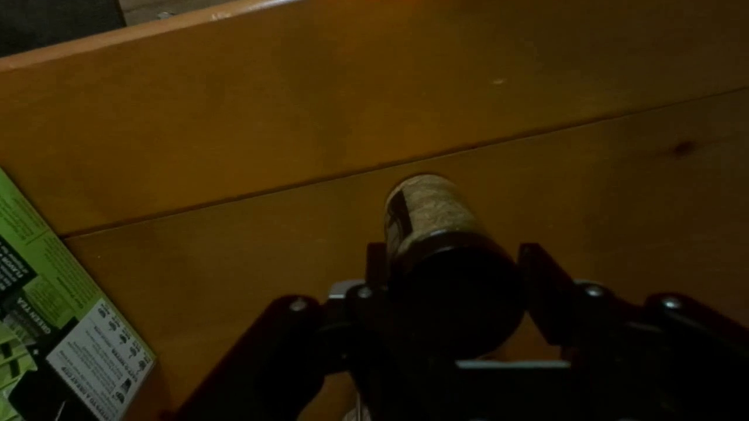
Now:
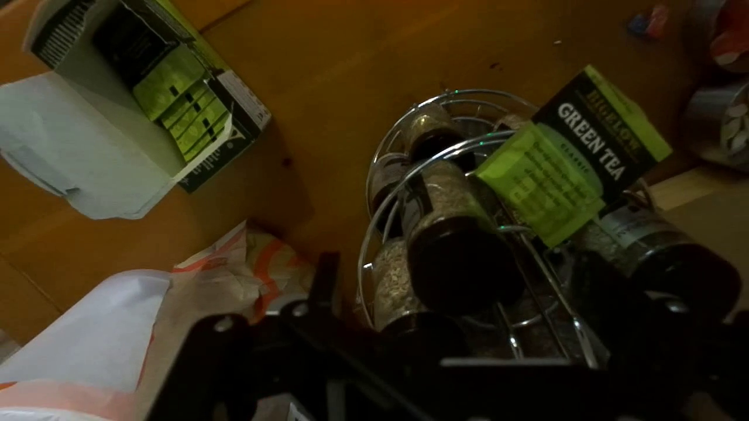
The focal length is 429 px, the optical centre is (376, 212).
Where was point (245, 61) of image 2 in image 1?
[131, 286]
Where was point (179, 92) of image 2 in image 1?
out of view
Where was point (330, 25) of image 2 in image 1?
[272, 268]
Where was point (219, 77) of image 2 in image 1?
[52, 354]
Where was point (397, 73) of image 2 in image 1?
hidden
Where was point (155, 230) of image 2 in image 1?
out of view
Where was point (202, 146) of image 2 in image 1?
out of view
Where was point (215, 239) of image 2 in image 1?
out of view
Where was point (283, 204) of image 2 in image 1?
out of view
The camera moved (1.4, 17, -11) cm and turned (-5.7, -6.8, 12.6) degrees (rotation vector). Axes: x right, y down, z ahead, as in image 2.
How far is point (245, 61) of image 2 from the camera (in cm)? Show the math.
Same point in image 1: (131, 286)
Lens distortion: small
Corrected for the turn = (131, 286) rotated by (5.7, 6.8, -12.6) degrees = (213, 283)
Shift in y = 283 - 61 = 222 px
Pixels from centre = 283 - 212 = 71 px
Depth = (focal length * move down - pixels from centre * move ahead) / shift = (429 * 17 - 71 * (-11)) / 222 = (7293 - (-781)) / 222 = 8074 / 222 = 36.4 cm
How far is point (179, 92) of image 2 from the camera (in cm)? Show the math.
Same point in image 1: out of view, so can't triangulate
Depth ~ 33.4 cm
